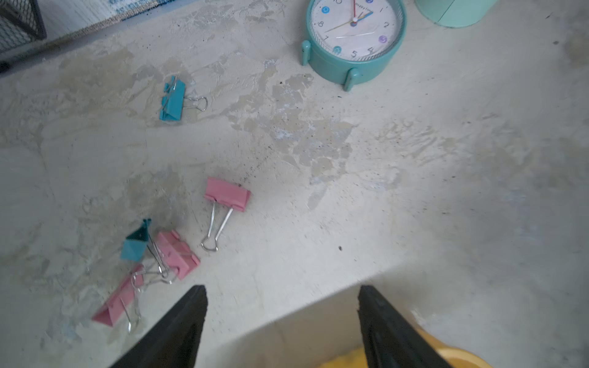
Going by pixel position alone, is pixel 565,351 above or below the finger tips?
below
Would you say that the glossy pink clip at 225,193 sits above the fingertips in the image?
yes
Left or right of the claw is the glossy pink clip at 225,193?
left
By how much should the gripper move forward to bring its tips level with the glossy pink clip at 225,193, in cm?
14.4cm
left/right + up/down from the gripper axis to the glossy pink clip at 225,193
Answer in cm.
6.8cm to the left; 3.5cm down
